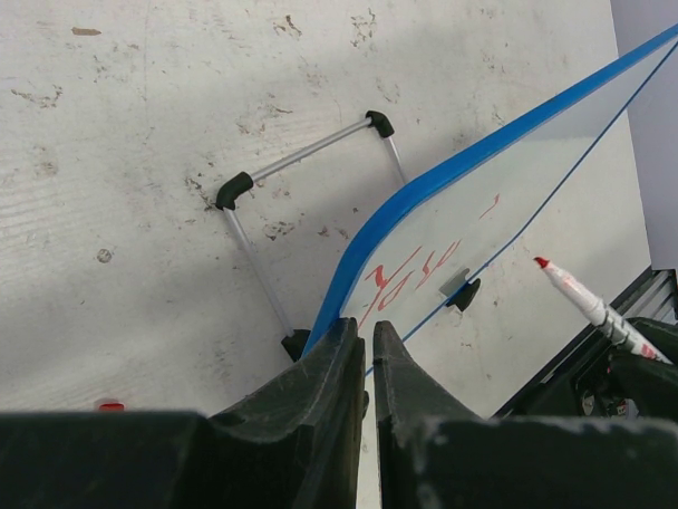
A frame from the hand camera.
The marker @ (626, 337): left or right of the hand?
Hmm, right.
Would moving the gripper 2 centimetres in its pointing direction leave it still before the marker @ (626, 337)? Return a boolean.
true
